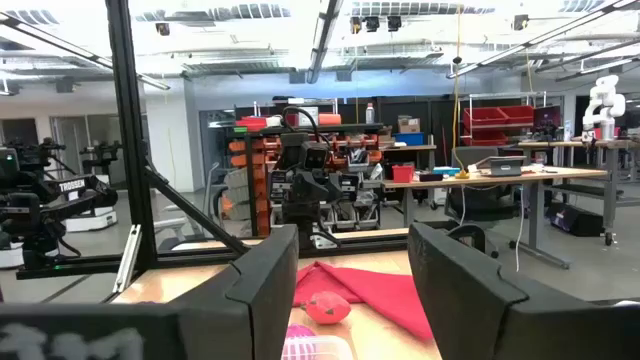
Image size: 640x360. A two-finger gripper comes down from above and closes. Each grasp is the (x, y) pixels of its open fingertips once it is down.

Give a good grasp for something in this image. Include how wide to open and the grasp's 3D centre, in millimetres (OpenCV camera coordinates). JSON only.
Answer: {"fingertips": [[300, 317], [354, 315]], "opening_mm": 83, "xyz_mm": [9, 208, 489]}

